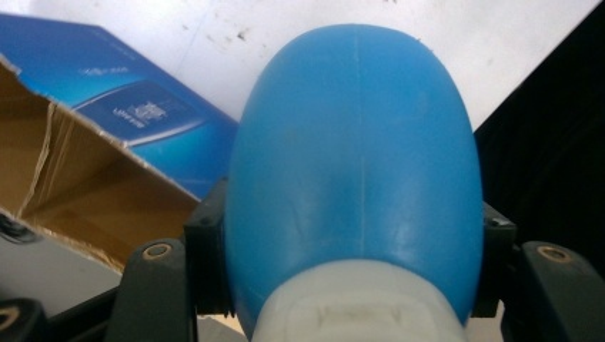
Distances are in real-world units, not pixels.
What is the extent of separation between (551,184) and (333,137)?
400 millimetres

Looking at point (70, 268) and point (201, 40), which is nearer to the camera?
point (201, 40)

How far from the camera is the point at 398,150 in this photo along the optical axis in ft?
0.220

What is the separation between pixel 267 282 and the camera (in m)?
0.064

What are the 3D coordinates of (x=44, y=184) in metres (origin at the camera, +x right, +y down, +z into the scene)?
(-0.180, 0.010, 0.215)

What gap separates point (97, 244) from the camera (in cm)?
23.5

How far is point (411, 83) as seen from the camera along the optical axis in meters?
0.075

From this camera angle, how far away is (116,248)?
242 mm

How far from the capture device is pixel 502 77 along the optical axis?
12.16 inches

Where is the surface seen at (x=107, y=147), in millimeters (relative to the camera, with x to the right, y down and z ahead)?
(-178, -21, 282)

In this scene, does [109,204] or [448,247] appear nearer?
[448,247]

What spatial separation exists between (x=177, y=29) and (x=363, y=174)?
321mm

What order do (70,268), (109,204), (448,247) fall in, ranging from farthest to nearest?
(70,268), (109,204), (448,247)

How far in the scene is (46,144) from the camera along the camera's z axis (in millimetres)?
194

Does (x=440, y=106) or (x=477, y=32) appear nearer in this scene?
(x=440, y=106)

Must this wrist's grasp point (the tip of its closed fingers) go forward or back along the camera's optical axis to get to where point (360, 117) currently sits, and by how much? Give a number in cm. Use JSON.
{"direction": "back", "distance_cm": 4.3}

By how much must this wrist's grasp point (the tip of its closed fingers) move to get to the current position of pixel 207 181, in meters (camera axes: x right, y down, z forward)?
(-0.078, 0.001, 0.110)

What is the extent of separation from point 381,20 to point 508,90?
0.490 ft

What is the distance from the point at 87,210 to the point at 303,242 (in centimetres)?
26.0

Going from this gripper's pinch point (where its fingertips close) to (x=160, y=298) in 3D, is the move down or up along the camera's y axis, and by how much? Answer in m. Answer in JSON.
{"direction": "down", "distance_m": 0.017}

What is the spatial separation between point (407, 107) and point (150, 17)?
0.332 meters

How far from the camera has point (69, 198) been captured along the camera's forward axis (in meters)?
0.249

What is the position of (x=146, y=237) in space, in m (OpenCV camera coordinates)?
(-0.135, 0.058, 0.268)

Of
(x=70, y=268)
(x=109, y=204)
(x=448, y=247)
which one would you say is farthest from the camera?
(x=70, y=268)

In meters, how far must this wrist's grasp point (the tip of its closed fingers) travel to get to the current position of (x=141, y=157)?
0.141

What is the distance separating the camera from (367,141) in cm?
6.7

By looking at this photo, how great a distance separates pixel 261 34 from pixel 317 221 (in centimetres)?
29.1
